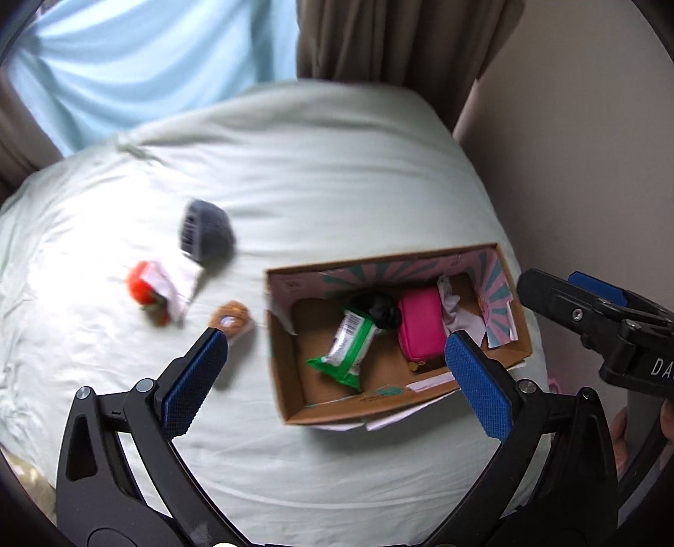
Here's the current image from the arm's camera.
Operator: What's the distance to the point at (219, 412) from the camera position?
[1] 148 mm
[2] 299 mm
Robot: 2
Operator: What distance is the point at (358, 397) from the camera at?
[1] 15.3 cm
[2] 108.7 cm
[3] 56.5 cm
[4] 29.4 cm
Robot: 4
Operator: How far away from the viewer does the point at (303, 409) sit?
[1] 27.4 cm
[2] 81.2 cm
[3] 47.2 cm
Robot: 1
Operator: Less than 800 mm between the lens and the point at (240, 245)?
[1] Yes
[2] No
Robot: 1
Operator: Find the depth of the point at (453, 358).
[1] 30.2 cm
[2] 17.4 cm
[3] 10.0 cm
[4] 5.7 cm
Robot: 3
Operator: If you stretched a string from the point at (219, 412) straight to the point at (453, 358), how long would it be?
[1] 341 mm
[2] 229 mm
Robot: 1
